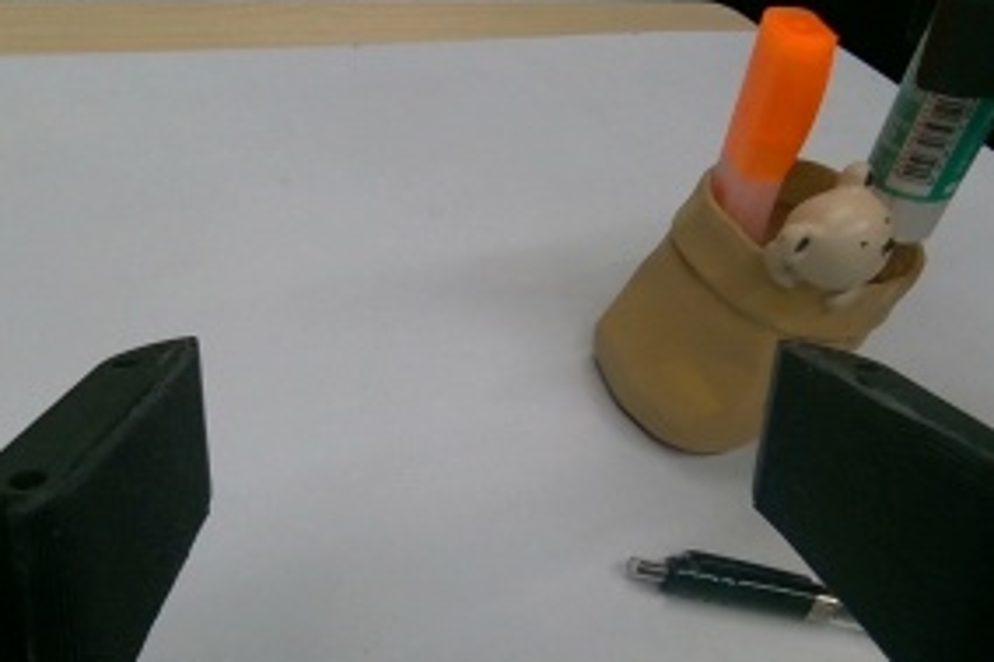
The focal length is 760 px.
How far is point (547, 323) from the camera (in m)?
0.294
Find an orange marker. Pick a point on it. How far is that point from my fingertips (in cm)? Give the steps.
Where the fingertips would meet: pixel (502, 392), depth ≈ 11.2 cm
Orange marker: pixel (775, 106), depth ≈ 19.9 cm
Forward = object depth − fingertip depth = 19.9 − 11.2 = 8.7 cm
Right of the fingertips ≈ 8.0 cm
Down from the fingertips ≈ -7.3 cm
Straight-line distance = √(forward² + right² + down²) = √(8.7² + 8.0² + (-7.3)²) = 13.9 cm
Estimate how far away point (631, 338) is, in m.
0.256
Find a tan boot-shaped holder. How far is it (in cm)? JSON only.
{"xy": [698, 331], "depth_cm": 23.4}
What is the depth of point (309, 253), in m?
0.292
